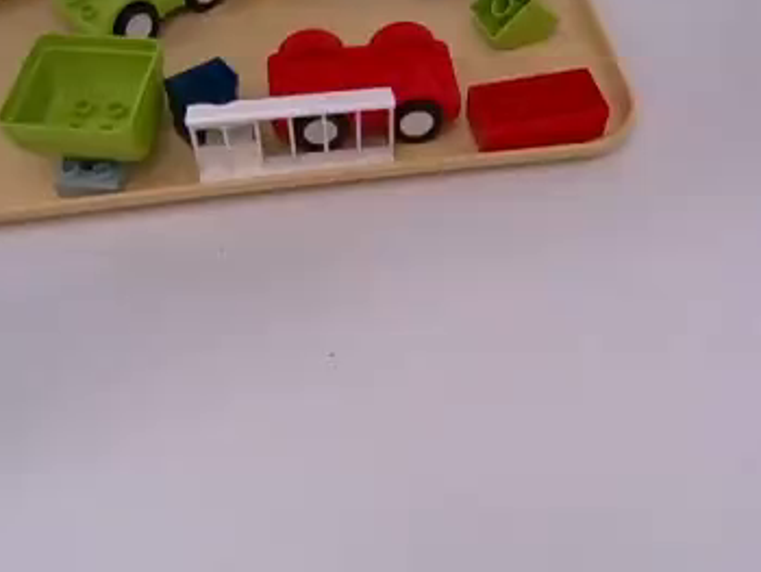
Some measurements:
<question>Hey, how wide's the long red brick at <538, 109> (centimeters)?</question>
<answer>3.6 centimeters.</answer>
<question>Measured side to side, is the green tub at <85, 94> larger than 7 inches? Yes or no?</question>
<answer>No.</answer>
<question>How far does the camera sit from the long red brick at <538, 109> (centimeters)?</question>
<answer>42.1 centimeters.</answer>
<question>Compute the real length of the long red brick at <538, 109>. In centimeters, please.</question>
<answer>6.9 centimeters.</answer>
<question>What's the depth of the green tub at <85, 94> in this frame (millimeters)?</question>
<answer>423 millimeters.</answer>
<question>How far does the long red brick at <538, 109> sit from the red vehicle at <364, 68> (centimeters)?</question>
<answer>8.9 centimeters.</answer>
